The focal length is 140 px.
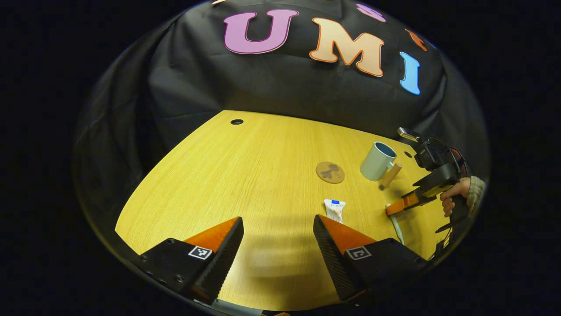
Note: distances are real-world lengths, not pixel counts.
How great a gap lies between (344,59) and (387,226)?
0.635 metres

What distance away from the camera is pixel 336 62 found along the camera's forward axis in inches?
15.18

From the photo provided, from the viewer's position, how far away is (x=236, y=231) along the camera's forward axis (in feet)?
0.366

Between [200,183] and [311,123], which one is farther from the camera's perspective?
[311,123]

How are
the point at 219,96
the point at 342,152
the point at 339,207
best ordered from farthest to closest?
1. the point at 219,96
2. the point at 342,152
3. the point at 339,207

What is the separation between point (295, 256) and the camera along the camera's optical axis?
19.1cm

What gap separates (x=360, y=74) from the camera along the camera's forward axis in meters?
0.398

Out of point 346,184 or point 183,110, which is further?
point 183,110

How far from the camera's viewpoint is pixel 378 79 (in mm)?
385

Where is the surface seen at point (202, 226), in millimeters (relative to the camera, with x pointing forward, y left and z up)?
(216, 154, -150)

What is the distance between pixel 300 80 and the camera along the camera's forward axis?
470 millimetres

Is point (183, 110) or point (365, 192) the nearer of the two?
point (365, 192)

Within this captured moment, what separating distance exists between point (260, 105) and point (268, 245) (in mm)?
590

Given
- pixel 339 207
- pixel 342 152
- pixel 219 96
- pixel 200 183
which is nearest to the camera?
pixel 339 207

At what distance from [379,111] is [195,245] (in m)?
0.759

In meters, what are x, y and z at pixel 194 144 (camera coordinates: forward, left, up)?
(0.414, 0.296, 0.057)

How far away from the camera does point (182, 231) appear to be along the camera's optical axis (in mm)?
192

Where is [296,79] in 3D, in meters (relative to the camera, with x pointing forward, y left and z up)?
(0.465, -0.060, 0.355)

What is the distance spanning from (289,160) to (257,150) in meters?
0.104

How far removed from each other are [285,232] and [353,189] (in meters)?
0.211

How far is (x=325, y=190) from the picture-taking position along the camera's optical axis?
31.7 cm

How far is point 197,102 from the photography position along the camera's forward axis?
1.719 feet

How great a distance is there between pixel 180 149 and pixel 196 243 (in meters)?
0.430
